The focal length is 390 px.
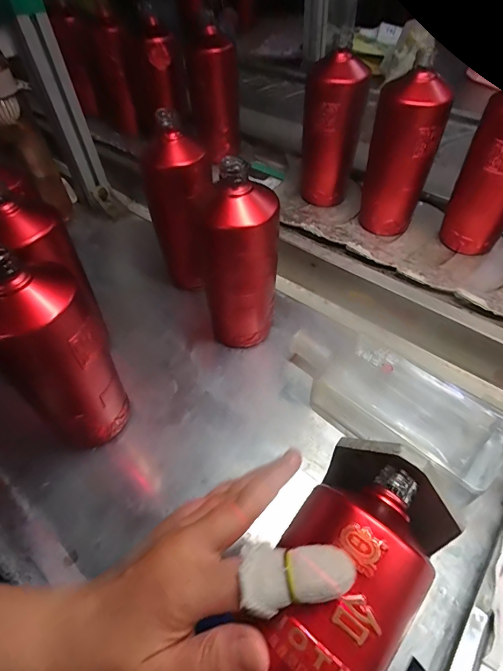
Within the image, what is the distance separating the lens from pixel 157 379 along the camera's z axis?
0.448 m

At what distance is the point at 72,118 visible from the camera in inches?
25.08

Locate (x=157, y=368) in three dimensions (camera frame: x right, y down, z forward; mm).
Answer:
(-111, 39, 460)

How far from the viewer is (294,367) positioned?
46.1 centimetres

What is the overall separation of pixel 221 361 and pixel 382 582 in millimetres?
297

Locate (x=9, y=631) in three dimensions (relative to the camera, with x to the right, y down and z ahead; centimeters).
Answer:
(-13.6, 16.6, 21.8)

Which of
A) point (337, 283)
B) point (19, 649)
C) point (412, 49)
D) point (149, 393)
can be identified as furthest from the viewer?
point (412, 49)

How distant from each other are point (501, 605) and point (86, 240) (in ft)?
2.233

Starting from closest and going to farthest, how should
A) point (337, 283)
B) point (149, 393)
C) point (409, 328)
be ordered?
point (149, 393) → point (409, 328) → point (337, 283)

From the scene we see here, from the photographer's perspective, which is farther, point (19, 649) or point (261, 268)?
point (261, 268)

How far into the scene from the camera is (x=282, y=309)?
52.1cm

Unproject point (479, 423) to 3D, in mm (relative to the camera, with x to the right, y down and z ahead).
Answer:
(211, 82, 359)

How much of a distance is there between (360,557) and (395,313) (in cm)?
35.9

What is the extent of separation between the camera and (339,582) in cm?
19.0

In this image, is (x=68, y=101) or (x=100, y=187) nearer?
(x=68, y=101)

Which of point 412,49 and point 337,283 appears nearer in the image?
point 337,283

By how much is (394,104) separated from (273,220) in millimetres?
251

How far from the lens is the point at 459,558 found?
330 millimetres

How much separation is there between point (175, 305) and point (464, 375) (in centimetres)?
37.6

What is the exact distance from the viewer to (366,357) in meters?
0.405

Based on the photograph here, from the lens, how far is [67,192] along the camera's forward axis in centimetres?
70.5

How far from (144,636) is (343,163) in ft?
1.982

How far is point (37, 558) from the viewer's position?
32.8 cm
